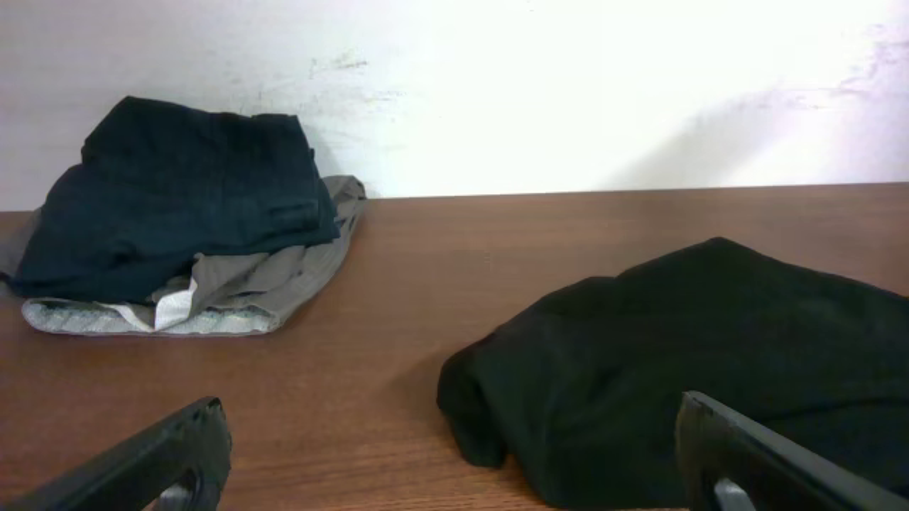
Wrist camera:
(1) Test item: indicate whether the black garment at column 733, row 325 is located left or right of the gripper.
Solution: Right.
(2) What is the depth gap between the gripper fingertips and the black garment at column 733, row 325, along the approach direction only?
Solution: 8.9 inches.
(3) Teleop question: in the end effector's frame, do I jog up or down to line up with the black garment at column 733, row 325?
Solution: Down.
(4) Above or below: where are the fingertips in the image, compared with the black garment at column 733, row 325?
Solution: Below.
